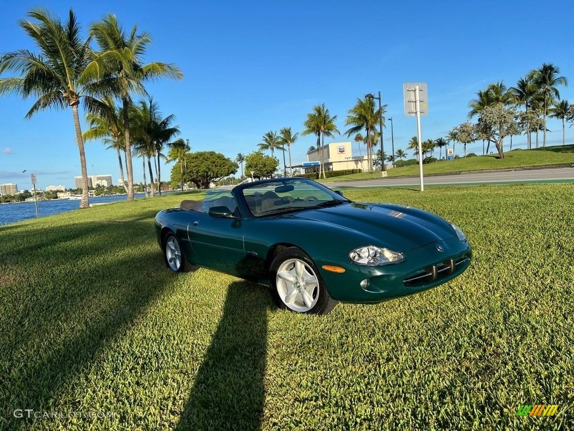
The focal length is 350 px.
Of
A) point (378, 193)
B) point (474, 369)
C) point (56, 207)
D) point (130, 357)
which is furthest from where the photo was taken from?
point (56, 207)

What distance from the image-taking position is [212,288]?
3.93m

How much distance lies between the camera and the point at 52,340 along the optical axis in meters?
2.86

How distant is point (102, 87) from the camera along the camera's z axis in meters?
22.4

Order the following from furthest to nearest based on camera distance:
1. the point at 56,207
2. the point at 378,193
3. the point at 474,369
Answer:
the point at 56,207 → the point at 378,193 → the point at 474,369

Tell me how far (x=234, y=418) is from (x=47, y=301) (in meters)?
3.01

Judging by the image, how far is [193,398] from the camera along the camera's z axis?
80.4 inches

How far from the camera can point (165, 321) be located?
10.3ft

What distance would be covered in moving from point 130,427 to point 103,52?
80.9 feet

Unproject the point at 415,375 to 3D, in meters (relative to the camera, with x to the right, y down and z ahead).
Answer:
(0.75, 0.93, 2.06)

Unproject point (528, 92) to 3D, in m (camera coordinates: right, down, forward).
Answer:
(32.14, -16.35, 47.03)

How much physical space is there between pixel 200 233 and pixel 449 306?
8.70ft

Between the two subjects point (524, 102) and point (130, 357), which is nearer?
point (130, 357)

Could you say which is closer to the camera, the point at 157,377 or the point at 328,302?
the point at 157,377

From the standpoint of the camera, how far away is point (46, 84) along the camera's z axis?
2003 cm

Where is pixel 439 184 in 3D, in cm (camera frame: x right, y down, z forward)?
(646, -129, 1496)

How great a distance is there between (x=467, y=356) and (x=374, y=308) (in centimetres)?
90

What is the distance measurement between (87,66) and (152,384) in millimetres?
21719

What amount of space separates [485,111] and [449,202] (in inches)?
1392

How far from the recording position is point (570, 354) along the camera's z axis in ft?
6.81

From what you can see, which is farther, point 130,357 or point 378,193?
point 378,193

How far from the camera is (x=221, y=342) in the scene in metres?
2.66

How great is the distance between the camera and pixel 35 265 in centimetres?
539
